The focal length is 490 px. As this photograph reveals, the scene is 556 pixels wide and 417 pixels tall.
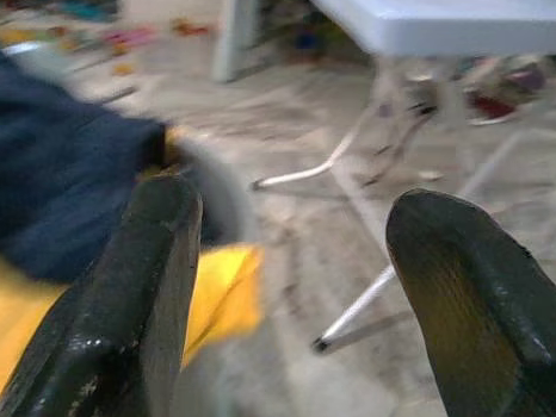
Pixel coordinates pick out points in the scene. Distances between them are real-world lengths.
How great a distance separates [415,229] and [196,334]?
231 millimetres

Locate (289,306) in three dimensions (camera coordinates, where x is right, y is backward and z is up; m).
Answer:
(0.024, -1.109, -0.223)

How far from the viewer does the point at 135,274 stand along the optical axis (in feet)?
0.210

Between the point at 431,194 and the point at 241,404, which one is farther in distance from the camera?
the point at 241,404

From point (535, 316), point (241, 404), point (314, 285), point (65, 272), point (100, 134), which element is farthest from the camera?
point (314, 285)

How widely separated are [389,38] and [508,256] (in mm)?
496

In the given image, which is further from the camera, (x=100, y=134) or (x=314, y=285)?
(x=314, y=285)

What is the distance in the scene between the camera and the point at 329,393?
961 mm

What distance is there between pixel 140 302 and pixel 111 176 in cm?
24.7

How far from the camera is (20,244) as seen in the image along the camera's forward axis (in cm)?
25.5

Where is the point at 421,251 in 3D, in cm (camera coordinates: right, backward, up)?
(2.6, -8.9, -0.8)

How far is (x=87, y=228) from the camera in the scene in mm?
256

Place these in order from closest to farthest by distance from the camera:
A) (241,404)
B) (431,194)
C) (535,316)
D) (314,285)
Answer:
(535,316)
(431,194)
(241,404)
(314,285)

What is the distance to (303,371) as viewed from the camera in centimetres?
98.7

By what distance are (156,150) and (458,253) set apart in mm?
290

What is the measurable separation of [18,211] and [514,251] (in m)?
0.259

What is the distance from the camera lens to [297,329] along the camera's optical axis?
3.487 feet

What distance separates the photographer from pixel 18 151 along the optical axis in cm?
27.3

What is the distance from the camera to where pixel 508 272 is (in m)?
0.068

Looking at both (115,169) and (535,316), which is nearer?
(535,316)

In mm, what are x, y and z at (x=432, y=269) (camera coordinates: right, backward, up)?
(27, -84, -11)

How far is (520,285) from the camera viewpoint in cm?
6.6

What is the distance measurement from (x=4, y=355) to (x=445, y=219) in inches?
10.18
